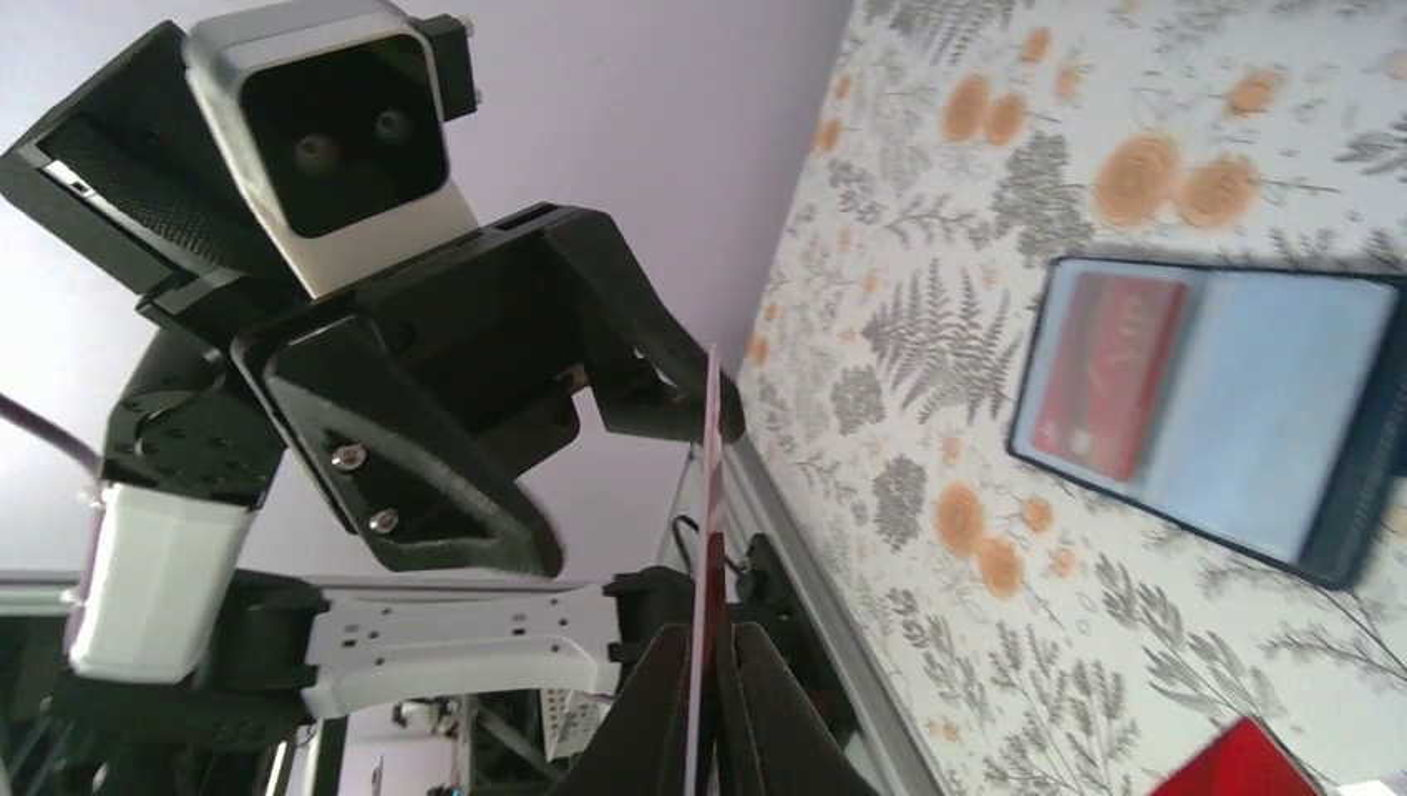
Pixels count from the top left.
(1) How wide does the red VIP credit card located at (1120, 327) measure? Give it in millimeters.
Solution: 49 millimeters, roughly.
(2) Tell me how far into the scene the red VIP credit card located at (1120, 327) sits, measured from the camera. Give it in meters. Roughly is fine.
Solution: 0.31 meters or so.
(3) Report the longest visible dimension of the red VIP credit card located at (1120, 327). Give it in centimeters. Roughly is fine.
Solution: About 9 centimeters, I think.
